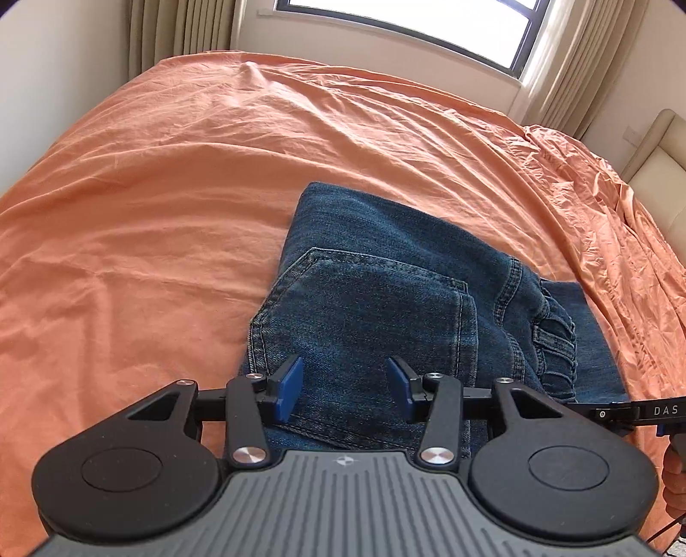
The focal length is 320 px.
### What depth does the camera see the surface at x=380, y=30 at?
1162 mm.

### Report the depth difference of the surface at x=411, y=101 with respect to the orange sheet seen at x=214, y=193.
371 mm.

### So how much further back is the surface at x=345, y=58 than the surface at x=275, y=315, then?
1084 mm.

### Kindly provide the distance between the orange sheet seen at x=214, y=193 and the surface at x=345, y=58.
1398 mm.

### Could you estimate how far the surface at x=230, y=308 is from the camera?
227 mm.

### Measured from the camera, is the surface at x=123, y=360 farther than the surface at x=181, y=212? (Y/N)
N.

